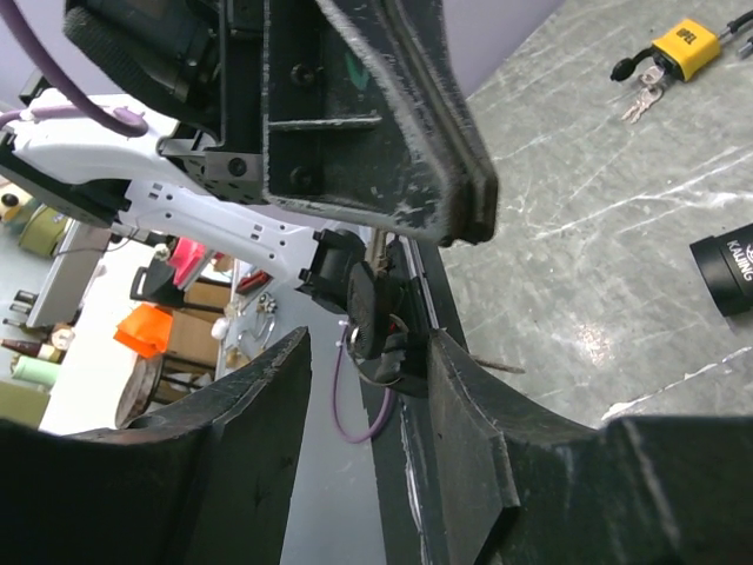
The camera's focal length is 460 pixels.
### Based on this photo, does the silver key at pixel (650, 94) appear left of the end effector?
No.

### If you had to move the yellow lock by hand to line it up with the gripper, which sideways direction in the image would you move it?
Left.

